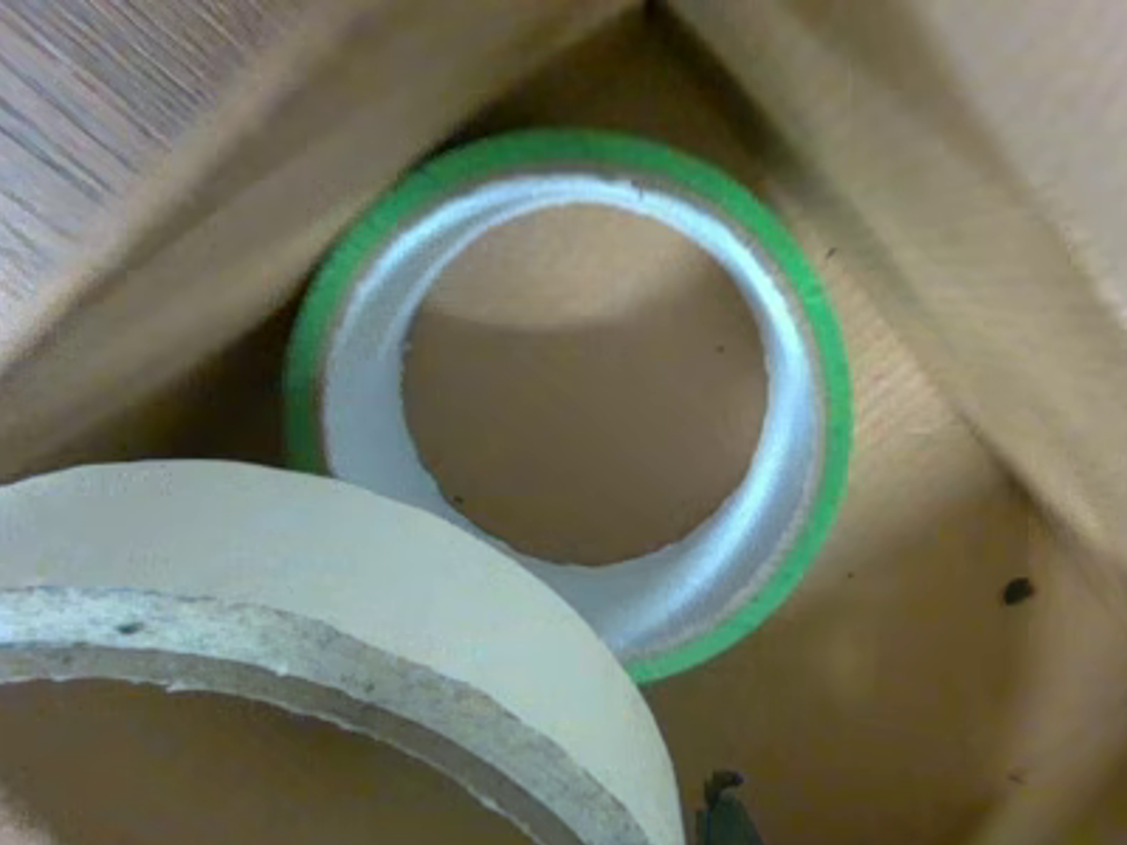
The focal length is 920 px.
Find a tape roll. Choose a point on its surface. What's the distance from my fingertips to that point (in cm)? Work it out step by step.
Where the fingertips would meet: at (657, 839), depth: about 9.5 cm
Tape roll: at (671, 604), depth: about 17.1 cm
Ahead = object depth - fingertip depth = 17.1 - 9.5 = 7.6 cm
Right of the fingertips: about 0.3 cm
Down from the fingertips: about -1.6 cm
Distance = sqrt(ahead^2 + right^2 + down^2) = sqrt(7.6^2 + 0.3^2 + (-1.6)^2) = 7.8 cm
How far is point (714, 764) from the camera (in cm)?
21.4
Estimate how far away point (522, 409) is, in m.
0.193
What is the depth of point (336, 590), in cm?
6.7
